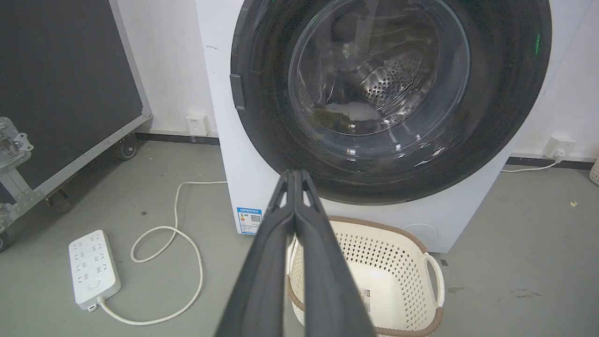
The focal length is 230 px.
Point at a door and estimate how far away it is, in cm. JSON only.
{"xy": [261, 116], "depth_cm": 43.5}
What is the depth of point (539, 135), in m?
0.961
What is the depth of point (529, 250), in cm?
67.3
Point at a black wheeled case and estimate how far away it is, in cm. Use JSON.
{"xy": [60, 84], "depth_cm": 68.9}
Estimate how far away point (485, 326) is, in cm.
51.2
